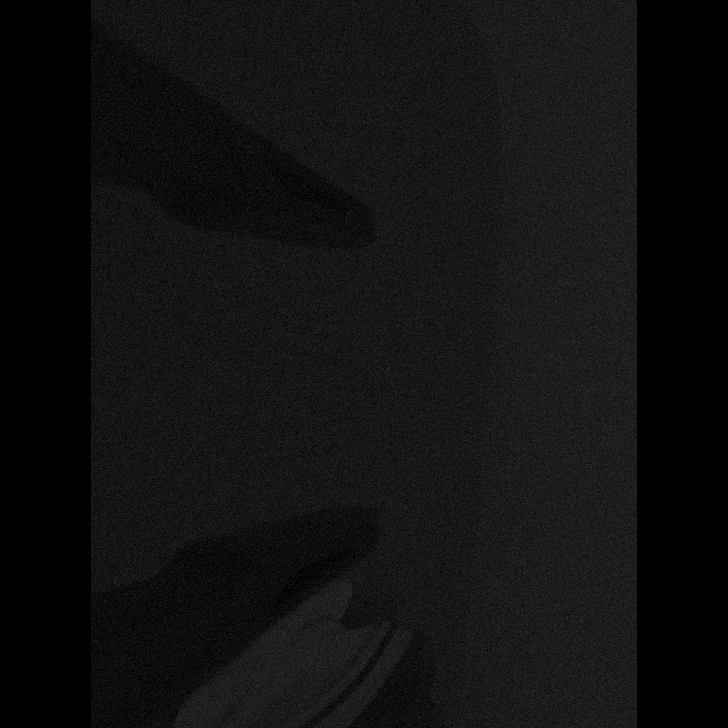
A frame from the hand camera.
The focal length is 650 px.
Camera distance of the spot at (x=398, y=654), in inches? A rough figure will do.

13

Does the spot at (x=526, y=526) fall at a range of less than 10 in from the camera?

No.

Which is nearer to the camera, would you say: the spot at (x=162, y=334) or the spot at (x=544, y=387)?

spot at (x=162, y=334)

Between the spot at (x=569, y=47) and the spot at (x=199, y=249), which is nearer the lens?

spot at (x=199, y=249)

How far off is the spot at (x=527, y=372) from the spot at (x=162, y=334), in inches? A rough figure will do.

16

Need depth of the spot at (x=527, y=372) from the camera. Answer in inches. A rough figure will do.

23

